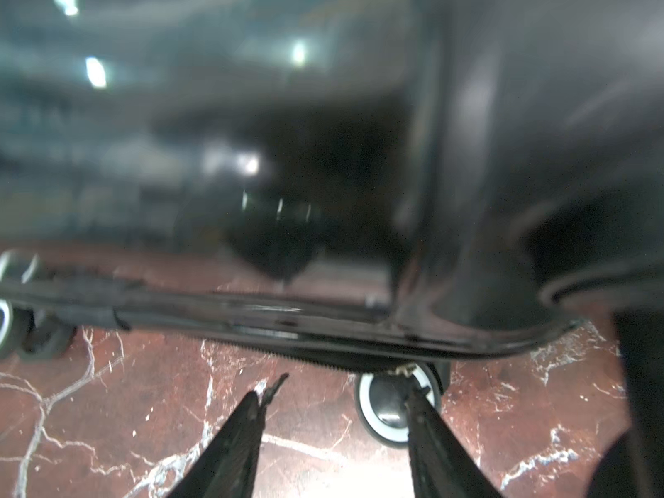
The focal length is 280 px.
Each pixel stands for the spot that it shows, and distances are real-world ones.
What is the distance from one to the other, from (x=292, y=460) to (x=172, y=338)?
14.6 cm

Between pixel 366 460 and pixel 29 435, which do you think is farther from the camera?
pixel 29 435

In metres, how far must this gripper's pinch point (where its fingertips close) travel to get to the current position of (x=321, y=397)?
0.149

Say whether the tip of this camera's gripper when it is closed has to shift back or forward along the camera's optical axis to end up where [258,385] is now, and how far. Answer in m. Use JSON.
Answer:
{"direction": "forward", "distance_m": 0.143}

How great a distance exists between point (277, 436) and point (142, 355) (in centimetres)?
14.4

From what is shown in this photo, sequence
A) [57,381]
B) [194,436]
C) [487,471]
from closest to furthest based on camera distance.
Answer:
[487,471]
[194,436]
[57,381]

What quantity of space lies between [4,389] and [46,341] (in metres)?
0.065

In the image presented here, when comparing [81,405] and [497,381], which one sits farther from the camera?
[81,405]

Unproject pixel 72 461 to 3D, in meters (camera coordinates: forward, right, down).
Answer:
(0.242, -0.224, 0.171)

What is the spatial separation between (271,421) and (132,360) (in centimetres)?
14.4

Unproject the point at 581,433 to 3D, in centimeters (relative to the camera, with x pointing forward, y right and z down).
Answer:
(20.1, 17.8, 12.3)

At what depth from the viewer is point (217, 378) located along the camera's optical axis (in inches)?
9.64

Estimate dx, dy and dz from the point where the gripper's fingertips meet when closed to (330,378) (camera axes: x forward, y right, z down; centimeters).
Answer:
(13.7, -0.2, 5.0)

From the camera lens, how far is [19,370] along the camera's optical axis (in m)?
0.271

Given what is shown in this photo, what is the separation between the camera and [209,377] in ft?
0.807

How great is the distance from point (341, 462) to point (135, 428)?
0.179 metres

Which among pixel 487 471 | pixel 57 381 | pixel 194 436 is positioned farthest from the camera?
pixel 57 381

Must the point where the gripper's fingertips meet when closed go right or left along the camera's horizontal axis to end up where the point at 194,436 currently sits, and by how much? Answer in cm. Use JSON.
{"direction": "left", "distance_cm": 11.5}

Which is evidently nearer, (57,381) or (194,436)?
(194,436)

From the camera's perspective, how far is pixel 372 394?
0.219 meters

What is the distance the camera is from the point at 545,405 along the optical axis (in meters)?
0.209

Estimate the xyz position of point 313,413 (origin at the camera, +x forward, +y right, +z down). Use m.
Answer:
(0.227, -0.015, 0.124)

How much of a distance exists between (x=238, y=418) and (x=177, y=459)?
0.216 m

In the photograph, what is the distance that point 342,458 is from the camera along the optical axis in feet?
0.710

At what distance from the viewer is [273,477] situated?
21.9 centimetres

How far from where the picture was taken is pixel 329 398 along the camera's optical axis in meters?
0.229

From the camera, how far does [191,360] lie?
0.252 metres
